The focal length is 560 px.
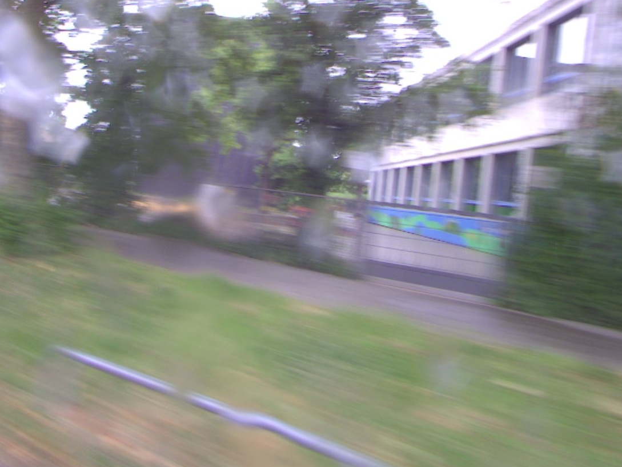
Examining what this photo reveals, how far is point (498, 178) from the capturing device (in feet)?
67.0

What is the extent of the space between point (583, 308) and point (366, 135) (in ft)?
14.6

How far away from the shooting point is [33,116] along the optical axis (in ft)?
27.2

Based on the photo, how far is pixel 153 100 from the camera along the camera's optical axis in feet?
47.7

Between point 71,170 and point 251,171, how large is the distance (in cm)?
2613

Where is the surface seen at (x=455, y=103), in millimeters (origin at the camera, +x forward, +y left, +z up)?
(11232, -2857, 2498)

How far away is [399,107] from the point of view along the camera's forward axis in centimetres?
1123

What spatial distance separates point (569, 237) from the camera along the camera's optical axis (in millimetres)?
8033

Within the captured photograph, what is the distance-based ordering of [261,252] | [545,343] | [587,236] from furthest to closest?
[261,252], [587,236], [545,343]

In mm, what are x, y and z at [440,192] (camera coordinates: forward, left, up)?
(26092, -5890, 1829)

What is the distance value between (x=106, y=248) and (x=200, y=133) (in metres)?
5.76

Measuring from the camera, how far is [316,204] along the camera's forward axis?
10.7 meters

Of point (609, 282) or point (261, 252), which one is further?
point (261, 252)

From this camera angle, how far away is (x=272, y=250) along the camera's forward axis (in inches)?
408

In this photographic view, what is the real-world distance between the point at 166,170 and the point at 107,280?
20.6ft

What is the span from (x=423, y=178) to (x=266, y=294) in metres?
23.3

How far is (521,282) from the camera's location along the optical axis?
8.26 m

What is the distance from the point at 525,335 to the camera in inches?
262

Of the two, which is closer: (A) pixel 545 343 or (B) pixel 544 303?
(A) pixel 545 343

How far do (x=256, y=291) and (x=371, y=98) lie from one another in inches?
170

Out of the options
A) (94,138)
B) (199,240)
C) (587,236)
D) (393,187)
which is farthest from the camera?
(393,187)

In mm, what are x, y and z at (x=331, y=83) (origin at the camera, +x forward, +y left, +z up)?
(11553, -424, 2976)
